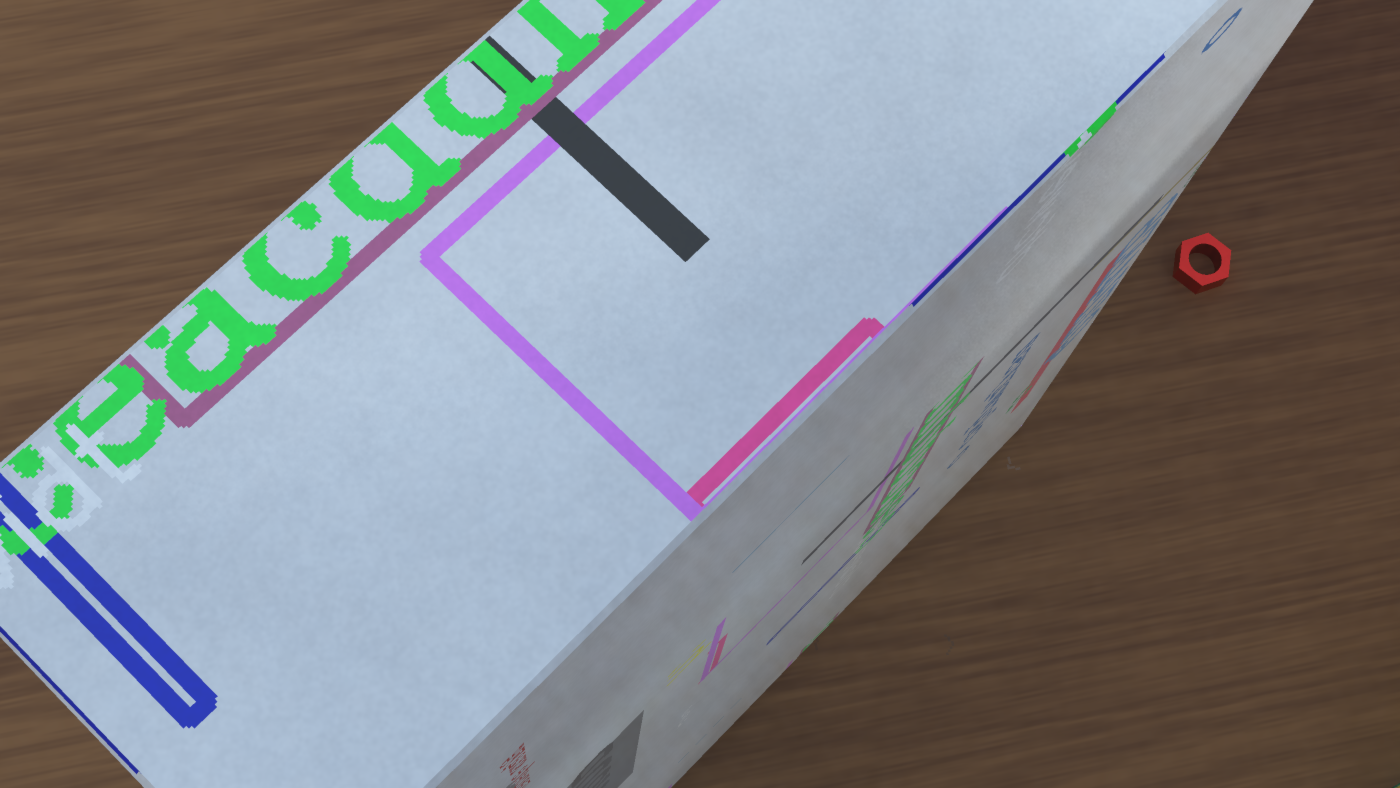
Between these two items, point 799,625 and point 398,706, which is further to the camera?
point 799,625

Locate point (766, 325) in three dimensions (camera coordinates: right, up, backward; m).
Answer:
(0.007, 0.007, -0.238)

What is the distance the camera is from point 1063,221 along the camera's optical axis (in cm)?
28.9

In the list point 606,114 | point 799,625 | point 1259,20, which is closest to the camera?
point 606,114

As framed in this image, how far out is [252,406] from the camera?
0.232 m

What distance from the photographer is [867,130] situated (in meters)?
0.245

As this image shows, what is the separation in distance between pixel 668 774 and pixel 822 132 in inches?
10.31

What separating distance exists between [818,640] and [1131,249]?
0.525ft

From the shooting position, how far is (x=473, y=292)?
237mm

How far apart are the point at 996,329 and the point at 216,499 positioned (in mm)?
136

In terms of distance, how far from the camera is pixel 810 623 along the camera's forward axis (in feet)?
1.575

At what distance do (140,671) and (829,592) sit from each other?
0.247m

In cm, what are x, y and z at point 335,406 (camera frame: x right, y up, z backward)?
(-3.9, -0.1, -23.3)

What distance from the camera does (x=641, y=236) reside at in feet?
0.789

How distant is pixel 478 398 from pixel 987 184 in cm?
6.1

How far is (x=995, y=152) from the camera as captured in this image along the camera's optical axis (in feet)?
0.806

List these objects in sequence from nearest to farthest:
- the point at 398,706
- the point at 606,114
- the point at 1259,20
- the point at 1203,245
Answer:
the point at 398,706 → the point at 606,114 → the point at 1259,20 → the point at 1203,245

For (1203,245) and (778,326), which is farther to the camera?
(1203,245)

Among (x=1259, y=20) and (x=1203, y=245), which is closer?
(x=1259, y=20)

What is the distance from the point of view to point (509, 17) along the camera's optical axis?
24.7 centimetres

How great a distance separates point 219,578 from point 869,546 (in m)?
0.237

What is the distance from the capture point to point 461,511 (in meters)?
0.230

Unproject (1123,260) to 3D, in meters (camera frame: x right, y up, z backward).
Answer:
(0.080, 0.025, -0.416)
